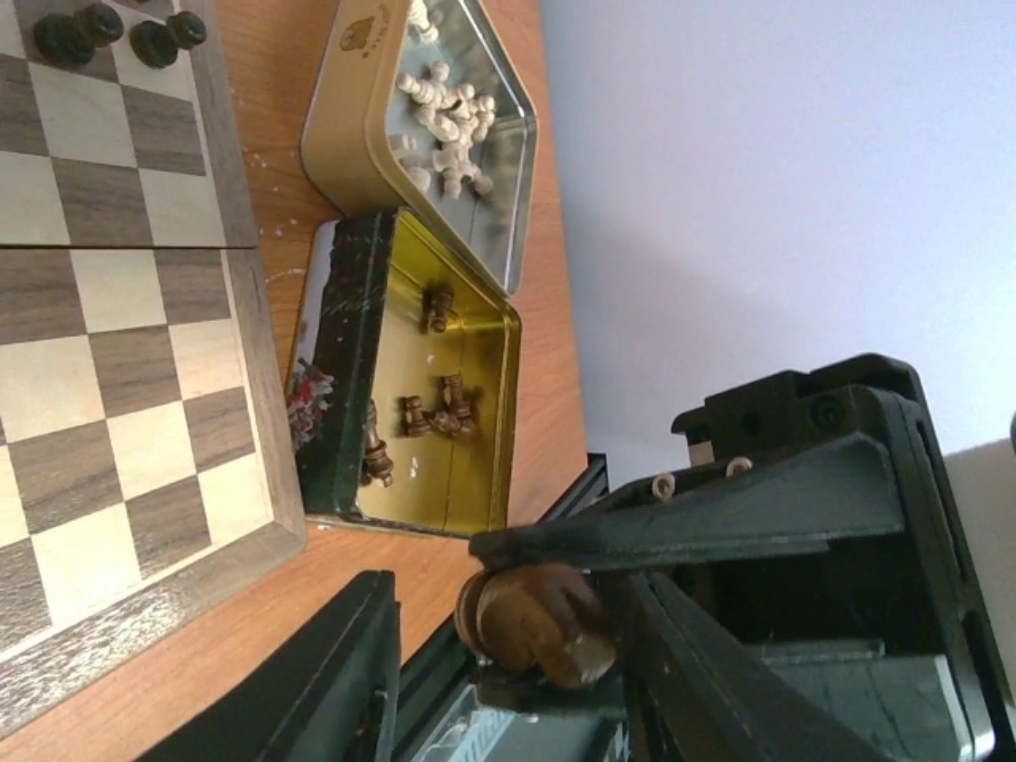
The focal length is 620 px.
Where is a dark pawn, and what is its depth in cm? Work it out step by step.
Position in the image: (69, 40)
Endpoints: (38, 46), (123, 26)
Size in pixels = sqrt((123 - 38)**2 + (46 - 26)**2) = 87 px
True size ~ 2.9 cm
Depth = focal length * true size / size in pixels = 620 * 2.9 / 87 = 20.7 cm
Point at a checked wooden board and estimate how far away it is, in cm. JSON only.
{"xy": [150, 491], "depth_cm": 22.6}
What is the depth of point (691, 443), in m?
0.182
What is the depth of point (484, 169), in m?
0.531
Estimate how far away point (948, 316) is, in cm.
65.6
